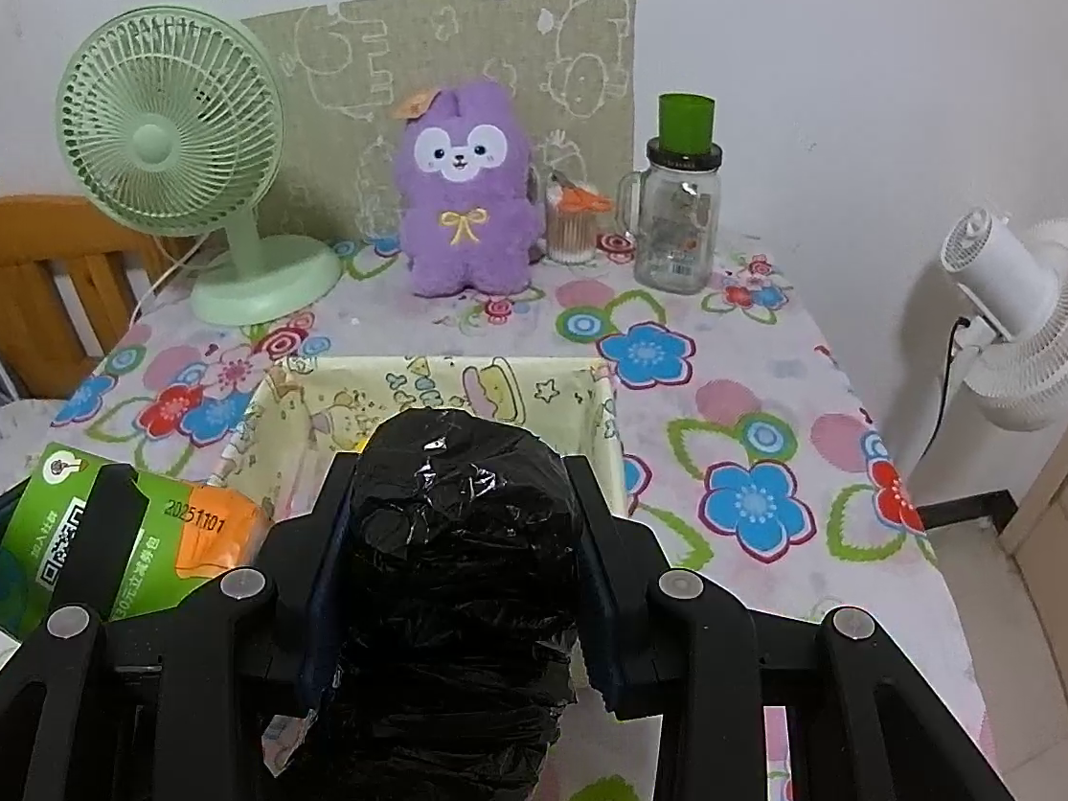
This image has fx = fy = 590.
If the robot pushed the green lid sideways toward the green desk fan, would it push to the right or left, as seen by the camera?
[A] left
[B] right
[A]

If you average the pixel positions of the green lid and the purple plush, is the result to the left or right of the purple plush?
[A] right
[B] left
[A]

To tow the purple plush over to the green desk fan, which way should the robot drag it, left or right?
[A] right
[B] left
[B]

